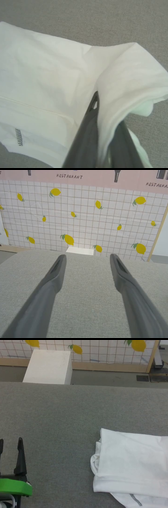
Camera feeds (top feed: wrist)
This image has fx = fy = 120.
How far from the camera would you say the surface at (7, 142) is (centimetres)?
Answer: 21.0 centimeters
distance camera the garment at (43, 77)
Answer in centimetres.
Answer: 20.8 centimeters
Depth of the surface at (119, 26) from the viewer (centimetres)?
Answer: 22.1 centimeters
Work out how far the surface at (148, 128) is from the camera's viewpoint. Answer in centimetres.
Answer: 17.3 centimeters
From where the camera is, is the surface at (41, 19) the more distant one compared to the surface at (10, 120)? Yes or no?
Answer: yes
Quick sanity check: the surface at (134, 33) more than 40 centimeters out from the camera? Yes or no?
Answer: no
